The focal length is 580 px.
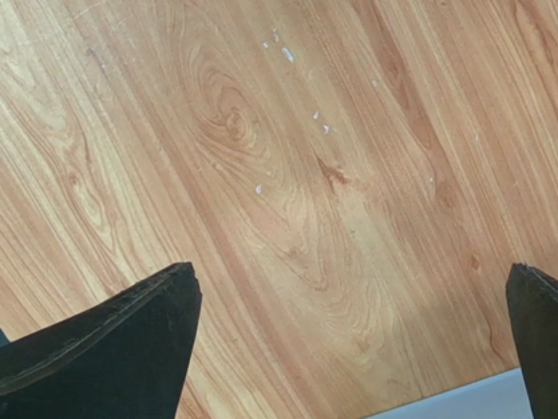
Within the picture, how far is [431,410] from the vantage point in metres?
0.359

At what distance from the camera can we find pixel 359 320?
362 mm

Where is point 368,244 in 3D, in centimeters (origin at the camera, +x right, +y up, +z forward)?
(5.7, -2.2, 35.6)

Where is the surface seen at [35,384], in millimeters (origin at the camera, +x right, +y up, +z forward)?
(-31, -23, 80)

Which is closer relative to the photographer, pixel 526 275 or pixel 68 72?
pixel 526 275

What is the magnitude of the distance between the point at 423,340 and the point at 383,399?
0.153 ft

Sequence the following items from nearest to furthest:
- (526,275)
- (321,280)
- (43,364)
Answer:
(43,364) → (526,275) → (321,280)

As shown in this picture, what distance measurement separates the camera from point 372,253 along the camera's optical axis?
0.357 m

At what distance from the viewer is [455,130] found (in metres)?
0.352

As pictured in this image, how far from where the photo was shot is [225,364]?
0.356 meters

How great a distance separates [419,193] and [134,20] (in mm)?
192

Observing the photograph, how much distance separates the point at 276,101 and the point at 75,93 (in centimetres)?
10.8

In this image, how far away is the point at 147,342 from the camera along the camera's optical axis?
11.7 cm

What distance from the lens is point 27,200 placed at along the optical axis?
33.1 centimetres

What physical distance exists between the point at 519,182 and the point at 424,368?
0.138m

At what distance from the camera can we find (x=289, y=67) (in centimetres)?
33.6

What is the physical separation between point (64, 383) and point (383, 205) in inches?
11.20

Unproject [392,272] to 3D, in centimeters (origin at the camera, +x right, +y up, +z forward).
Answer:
(7.3, -4.0, 36.0)

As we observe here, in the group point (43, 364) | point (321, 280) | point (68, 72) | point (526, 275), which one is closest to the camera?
point (43, 364)

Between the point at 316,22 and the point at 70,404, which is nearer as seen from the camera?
the point at 70,404

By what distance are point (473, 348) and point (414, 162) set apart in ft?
0.438

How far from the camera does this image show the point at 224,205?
0.343m

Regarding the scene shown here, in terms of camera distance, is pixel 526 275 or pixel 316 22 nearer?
pixel 526 275
